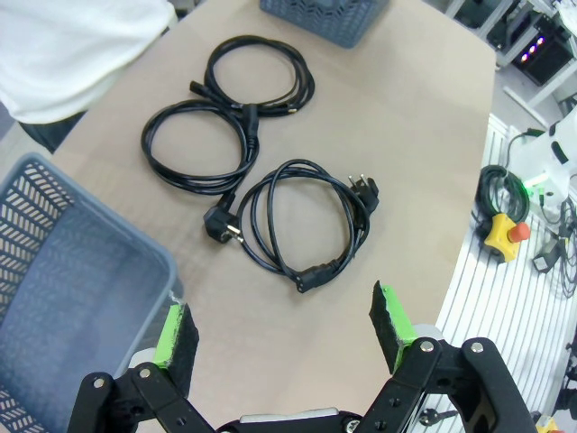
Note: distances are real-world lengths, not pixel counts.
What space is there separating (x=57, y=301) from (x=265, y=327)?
271mm

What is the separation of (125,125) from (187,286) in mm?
250

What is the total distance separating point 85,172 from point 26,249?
135mm

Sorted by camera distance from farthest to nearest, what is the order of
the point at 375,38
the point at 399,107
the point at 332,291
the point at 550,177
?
the point at 550,177
the point at 375,38
the point at 399,107
the point at 332,291

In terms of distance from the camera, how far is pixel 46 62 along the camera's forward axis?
35.0 centimetres

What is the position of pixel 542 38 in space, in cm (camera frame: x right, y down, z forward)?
(194.0, -140.8, 167.4)

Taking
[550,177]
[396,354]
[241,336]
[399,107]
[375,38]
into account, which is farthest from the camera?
[550,177]

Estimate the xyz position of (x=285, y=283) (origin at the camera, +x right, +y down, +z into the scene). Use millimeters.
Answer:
(-6, 76, 394)

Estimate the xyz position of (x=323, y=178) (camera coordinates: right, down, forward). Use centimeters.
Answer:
(4.3, -5.6, 42.4)

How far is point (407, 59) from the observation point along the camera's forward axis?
556mm

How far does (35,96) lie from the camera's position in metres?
0.368

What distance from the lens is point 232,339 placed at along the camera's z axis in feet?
1.192

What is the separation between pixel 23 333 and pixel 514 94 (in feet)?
9.211

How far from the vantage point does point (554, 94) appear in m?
2.136

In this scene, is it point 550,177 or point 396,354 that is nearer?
point 396,354

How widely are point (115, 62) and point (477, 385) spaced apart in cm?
57.6

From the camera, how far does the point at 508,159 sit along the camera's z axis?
70.5 centimetres

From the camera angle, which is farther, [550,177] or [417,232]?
[550,177]

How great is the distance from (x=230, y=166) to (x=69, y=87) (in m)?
0.299

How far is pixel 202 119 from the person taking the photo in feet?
1.453

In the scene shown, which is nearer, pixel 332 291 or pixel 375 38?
pixel 332 291

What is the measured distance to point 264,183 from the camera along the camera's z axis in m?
0.418

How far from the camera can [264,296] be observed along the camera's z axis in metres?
0.386
